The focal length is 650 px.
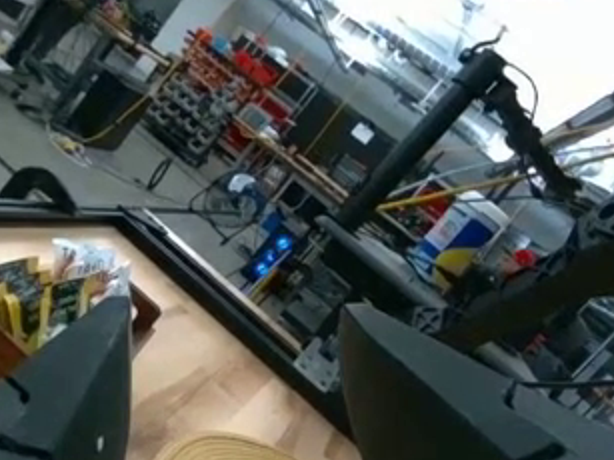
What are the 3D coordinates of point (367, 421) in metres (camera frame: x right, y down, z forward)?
(0.008, 0.028, 0.097)

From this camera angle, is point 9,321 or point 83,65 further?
point 83,65

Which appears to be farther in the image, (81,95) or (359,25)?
(359,25)

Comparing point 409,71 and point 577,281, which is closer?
point 577,281

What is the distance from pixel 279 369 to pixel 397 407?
2.397 ft

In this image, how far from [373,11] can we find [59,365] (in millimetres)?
4985

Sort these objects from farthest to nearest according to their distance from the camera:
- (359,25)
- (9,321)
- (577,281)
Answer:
(359,25), (577,281), (9,321)

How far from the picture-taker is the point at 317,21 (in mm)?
4752

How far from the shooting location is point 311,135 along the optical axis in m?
4.648

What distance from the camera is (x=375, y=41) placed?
15.954ft

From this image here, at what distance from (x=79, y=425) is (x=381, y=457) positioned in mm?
45

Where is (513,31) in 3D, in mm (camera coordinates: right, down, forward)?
(1354, -1343, 4646)

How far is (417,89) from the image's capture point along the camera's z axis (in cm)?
492.4

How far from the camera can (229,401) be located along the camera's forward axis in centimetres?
64.4

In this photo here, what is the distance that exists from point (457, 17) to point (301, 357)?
438.1 centimetres

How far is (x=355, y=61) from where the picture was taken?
4.853 meters

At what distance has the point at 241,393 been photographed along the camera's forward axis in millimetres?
684

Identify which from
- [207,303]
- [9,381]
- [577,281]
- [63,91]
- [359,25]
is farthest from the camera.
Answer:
[359,25]

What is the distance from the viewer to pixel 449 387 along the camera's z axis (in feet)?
0.260

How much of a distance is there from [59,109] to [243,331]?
3307 mm

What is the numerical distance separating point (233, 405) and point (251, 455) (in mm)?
76

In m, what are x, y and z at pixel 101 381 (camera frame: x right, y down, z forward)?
(-0.025, 0.018, 0.075)

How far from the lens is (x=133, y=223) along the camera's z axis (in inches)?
32.38
